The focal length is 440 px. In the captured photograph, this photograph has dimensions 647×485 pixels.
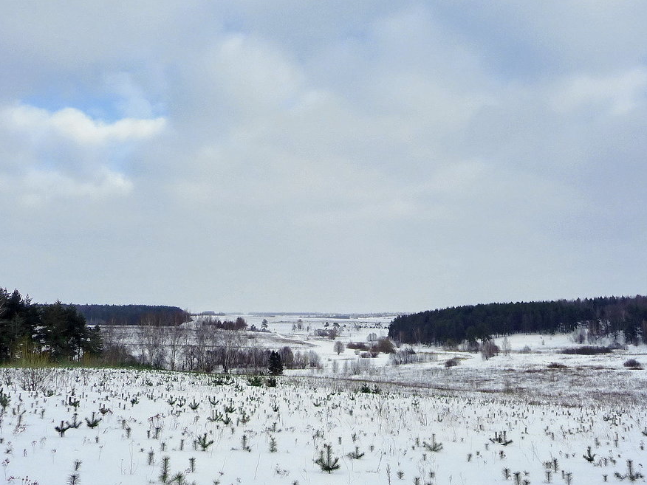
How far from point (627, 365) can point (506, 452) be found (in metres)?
65.8

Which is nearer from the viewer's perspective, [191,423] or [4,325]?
[191,423]

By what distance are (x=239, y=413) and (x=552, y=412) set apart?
1361 cm

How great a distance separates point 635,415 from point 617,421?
11.3ft

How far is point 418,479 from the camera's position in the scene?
7.07 meters

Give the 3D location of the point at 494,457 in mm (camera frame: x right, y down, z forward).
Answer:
(3617, 4542, 9466)

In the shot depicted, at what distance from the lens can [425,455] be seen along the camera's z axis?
8.96m

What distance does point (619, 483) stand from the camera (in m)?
7.80

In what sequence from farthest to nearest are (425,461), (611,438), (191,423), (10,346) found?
(10,346) > (611,438) > (191,423) > (425,461)

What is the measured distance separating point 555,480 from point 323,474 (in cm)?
413

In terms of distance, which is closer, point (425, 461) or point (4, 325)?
point (425, 461)

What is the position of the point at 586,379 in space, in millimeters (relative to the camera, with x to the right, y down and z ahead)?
(27724, 14401, 47001)

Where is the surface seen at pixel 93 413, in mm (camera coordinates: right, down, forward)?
(-4702, 3481, 9089)

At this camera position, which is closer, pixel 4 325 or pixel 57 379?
pixel 57 379

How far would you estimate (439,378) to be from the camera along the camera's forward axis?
56469mm

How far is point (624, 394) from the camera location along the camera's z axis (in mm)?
35631

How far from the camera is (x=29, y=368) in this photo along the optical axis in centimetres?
1796

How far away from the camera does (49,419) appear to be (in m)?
9.31

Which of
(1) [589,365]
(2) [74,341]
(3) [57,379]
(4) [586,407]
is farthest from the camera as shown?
(1) [589,365]

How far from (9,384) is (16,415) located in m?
4.77

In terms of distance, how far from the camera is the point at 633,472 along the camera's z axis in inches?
334

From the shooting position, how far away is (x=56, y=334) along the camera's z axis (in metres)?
44.7

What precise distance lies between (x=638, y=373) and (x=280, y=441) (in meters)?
53.5
